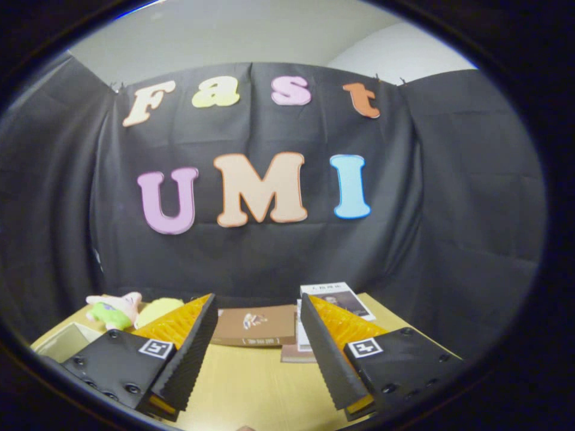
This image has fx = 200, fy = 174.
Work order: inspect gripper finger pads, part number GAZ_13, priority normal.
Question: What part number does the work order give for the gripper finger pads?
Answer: GAZ_13

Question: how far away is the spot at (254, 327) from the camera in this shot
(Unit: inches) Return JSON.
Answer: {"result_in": 16.8}

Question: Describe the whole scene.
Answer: A gripper with two black and orange fingers reaches over a light wooden table that holds soft toys, a brown box-like item and some printed items. Behind the table hangs a black curtain with colourful letters spelling "Fast UMI".

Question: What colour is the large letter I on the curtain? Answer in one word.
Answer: Blue

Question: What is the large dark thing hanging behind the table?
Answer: It is a black cloth curtain.

